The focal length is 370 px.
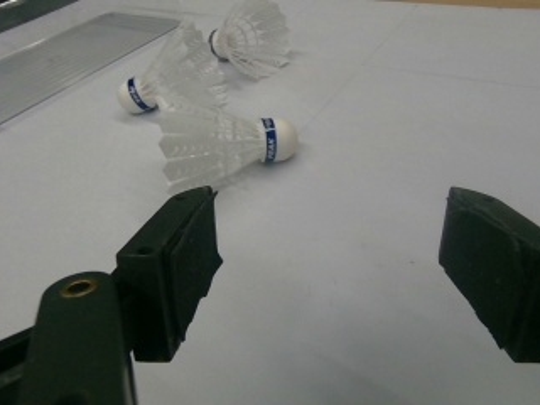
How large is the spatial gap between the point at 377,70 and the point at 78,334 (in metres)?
0.290

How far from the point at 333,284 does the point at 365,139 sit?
4.26 inches

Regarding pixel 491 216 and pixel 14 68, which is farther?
pixel 14 68

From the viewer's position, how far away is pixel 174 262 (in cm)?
7.3

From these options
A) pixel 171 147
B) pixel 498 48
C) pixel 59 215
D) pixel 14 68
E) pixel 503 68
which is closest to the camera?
pixel 171 147

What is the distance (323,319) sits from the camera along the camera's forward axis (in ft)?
0.488

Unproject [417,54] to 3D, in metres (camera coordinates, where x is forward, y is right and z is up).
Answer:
(0.300, 0.125, 0.125)

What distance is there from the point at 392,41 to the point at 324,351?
0.949ft

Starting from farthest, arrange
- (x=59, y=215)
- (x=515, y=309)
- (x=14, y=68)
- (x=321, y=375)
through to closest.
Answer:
(x=14, y=68), (x=59, y=215), (x=321, y=375), (x=515, y=309)

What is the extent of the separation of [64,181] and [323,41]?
0.250 metres

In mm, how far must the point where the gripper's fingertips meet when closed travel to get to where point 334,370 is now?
60

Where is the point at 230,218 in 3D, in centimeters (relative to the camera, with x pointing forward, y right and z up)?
(19.9, -2.1, -0.9)

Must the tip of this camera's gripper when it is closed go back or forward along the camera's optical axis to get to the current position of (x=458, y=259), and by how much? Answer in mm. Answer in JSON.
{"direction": "back", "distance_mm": 23}

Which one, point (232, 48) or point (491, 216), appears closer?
point (491, 216)

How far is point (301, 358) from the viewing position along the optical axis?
0.139 metres

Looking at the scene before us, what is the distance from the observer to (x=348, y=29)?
359 millimetres

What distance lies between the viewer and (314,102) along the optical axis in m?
0.269

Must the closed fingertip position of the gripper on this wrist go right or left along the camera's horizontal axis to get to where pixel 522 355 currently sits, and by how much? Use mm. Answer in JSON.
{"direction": "right", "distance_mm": 33}

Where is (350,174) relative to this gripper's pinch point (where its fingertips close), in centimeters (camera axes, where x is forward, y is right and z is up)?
(9.7, 2.8, 2.2)

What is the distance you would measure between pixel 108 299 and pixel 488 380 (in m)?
0.127

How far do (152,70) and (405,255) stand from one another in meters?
0.217

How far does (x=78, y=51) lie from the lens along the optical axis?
0.419 m

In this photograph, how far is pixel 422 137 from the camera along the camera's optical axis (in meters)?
0.221

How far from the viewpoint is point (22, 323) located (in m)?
0.174

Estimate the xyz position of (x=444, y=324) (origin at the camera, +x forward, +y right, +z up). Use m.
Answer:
(0.138, 0.069, -0.048)

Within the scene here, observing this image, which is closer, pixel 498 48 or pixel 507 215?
pixel 507 215

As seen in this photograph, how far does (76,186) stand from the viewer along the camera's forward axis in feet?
0.796
